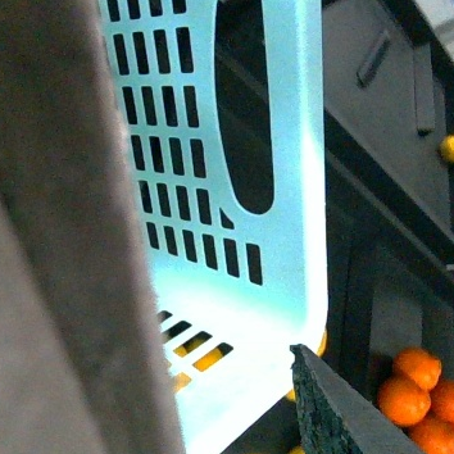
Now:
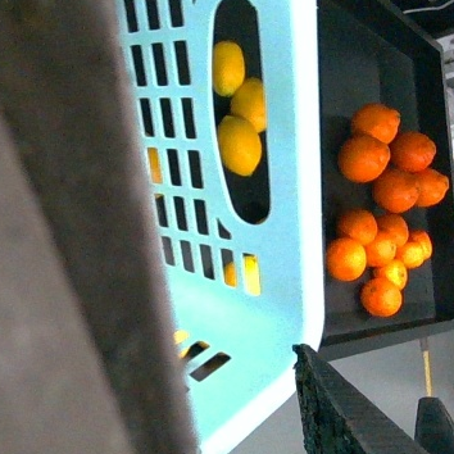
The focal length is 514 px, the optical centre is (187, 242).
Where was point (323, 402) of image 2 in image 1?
on the gripper
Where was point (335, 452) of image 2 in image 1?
on the gripper
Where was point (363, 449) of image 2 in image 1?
on the gripper
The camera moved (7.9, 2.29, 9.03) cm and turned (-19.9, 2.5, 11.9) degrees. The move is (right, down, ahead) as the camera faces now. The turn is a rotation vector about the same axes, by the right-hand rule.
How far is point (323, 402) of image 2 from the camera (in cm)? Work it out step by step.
Same point in image 1: it moves with the camera, so can't triangulate
Depth ≈ 8.5 cm
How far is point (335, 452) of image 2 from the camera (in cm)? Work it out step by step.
Same point in image 1: it moves with the camera, so can't triangulate
Depth ≈ 8.0 cm
